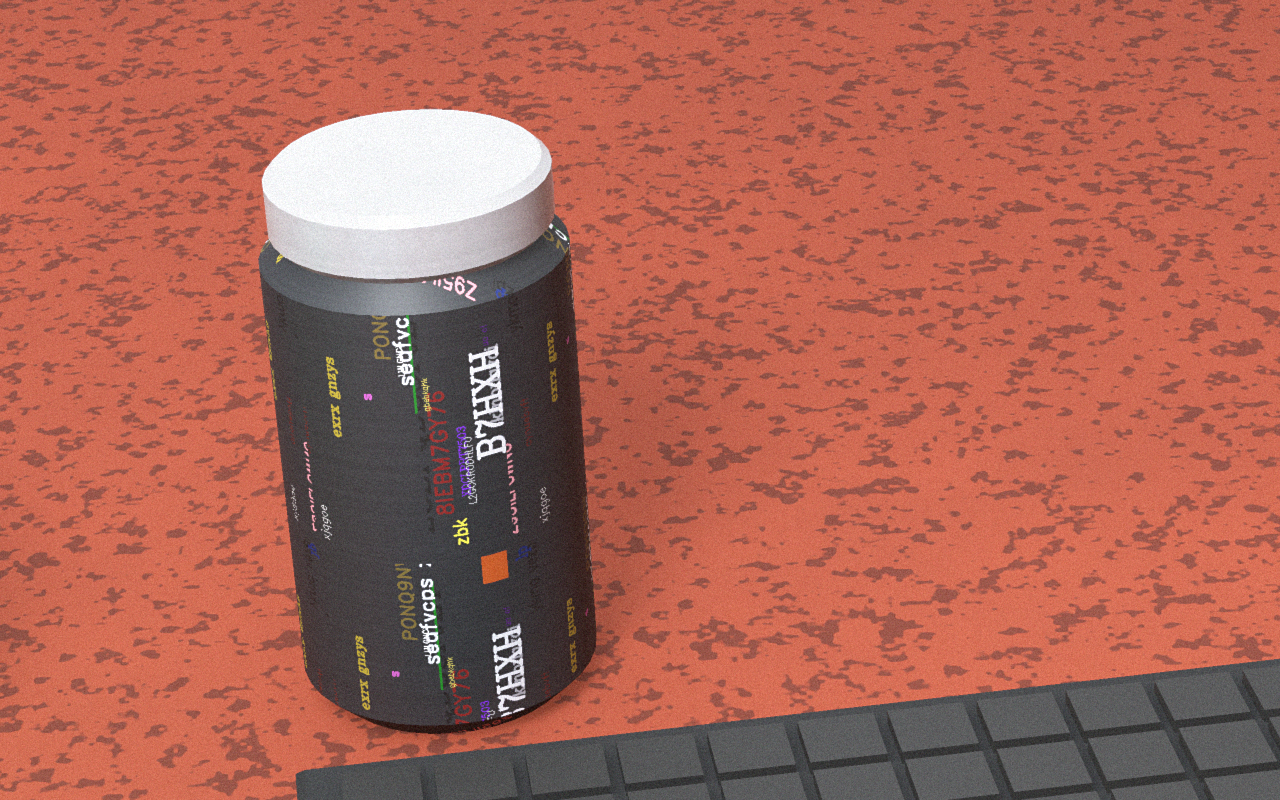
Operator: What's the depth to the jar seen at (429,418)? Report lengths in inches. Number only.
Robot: 27.6
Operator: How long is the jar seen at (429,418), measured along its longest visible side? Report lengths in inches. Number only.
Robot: 5.3
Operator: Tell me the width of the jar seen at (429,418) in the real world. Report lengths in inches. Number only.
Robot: 2.5
